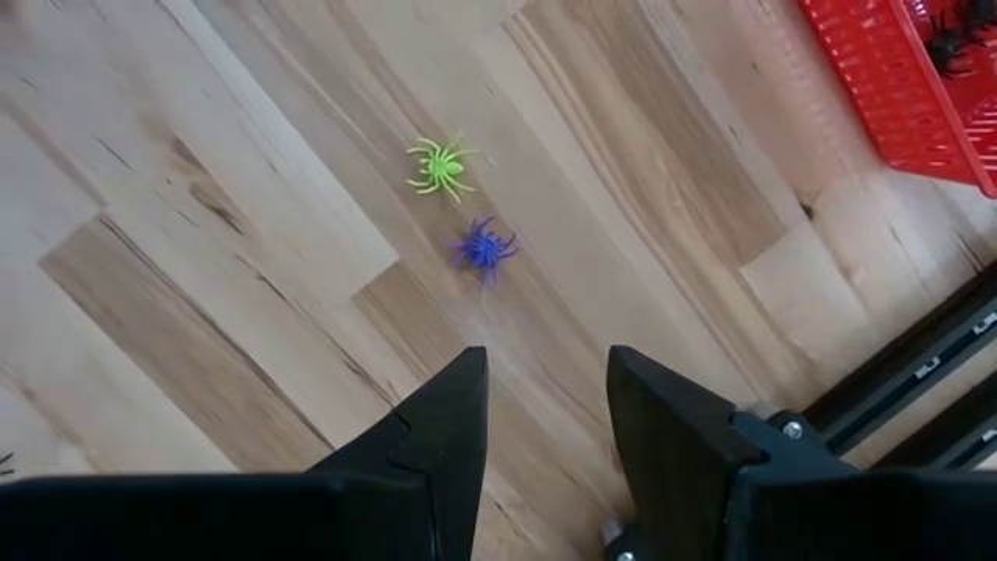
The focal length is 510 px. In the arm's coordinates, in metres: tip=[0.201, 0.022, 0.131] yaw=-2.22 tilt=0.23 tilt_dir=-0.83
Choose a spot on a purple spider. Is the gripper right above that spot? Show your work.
Purple spider: at (483, 250)
Spot straight below the gripper: (516, 280)
Gap right in the picture ≈ -0.016 m
Gap up in the picture ≈ 0.016 m
Picture right, in the arm's axes = (cos(yaw), sin(yaw)) = (cos(-2.22), sin(-2.22)) = (-0.605, -0.797)
Picture up, in the arm's axes = (-sin(yaw), cos(yaw)) = (0.797, -0.605)
Move = gap right * picture right + gap up * picture up = -0.016 * (-0.605, -0.797) + 0.016 * (0.797, -0.605) = (0.022, 0.003) m
Goal = tip + move = (0.201, 0.022) + (0.022, 0.003) = (0.223, 0.025) m
Length of the move = sqrt(0.022^2 + 0.003^2) = 0.022 m
Lined up (within 0.02 m)? 0.022 >= 0.02, so no
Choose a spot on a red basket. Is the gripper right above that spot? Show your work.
Red basket: at (929, 116)
Spot straight below the gripper: (516, 280)
Gap right in the picture ≈ 0.174 m
Gap up in the picture ≈ 0.075 m
Picture right, in the arm's axes = (cos(yaw), sin(yaw)) = (cos(-2.22), sin(-2.22)) = (-0.605, -0.797)
Picture up, in the arm's axes = (-sin(yaw), cos(yaw)) = (0.797, -0.605)
Move = gap right * picture right + gap up * picture up = 0.174 * (-0.605, -0.797) + 0.075 * (0.797, -0.605) = (-0.045, -0.184) m
Goal = tip + move = (0.201, 0.022) + (-0.045, -0.184) = (0.156, -0.162) m
Length of the move = sqrt((-0.045)^2 + (-0.184)^2) = 0.189 m
Lined up (within 0.02 m)? 0.189 >= 0.02, so no
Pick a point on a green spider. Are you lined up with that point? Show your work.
Green spider: at (441, 172)
Spot straight below the gripper: (516, 280)
Gap right in the picture ≈ -0.036 m
Gap up in the picture ≈ 0.053 m
Picture right, in the arm's axes = (cos(yaw), sin(yaw)) = (cos(-2.22), sin(-2.22)) = (-0.605, -0.797)
Picture up, in the arm's axes = (-sin(yaw), cos(yaw)) = (0.797, -0.605)
Move = gap right * picture right + gap up * picture up = -0.036 * (-0.605, -0.797) + 0.053 * (0.797, -0.605) = (0.064, -0.003) m
Goal = tip + move = (0.201, 0.022) + (0.064, -0.003) = (0.265, 0.019) m
Length of the move = sqrt(0.064^2 + (-0.003)^2) = 0.064 m
Lined up (within 0.02 m)? 0.064 >= 0.02, so no
